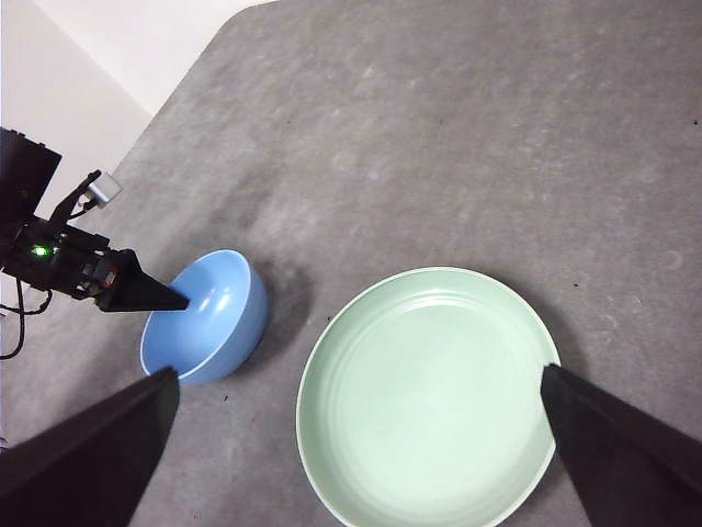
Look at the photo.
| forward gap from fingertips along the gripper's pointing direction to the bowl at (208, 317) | 0.347 metres |
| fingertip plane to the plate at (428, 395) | 0.202 metres |
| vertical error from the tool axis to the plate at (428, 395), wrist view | down: 0.153 metres |
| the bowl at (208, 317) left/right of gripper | left |
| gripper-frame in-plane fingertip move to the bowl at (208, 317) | left: 0.154 metres, down: 0.164 metres |
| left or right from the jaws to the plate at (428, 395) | right |
